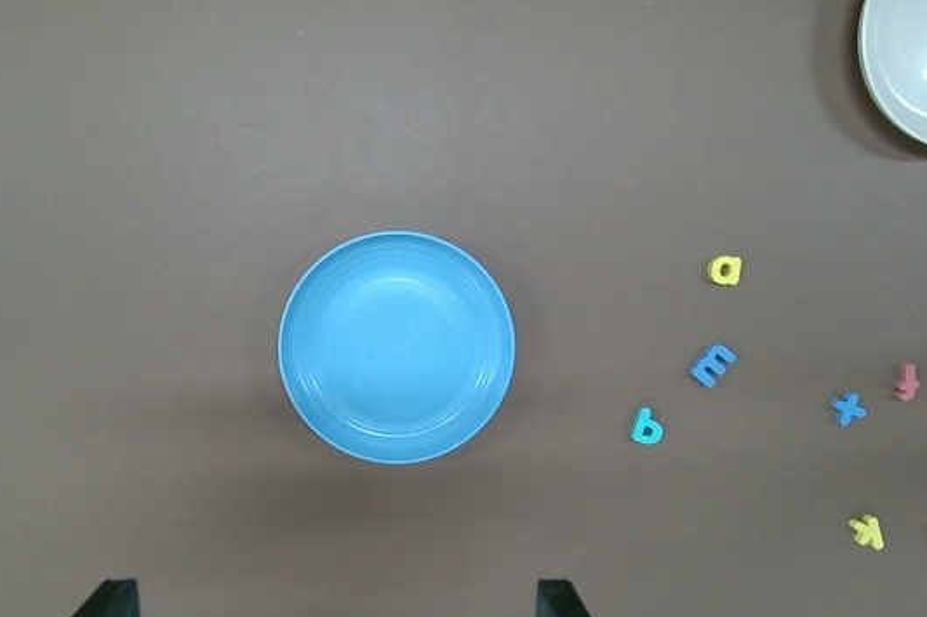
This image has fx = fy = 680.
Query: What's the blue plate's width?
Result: ~19.6 cm
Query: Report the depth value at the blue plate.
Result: ~58.1 cm
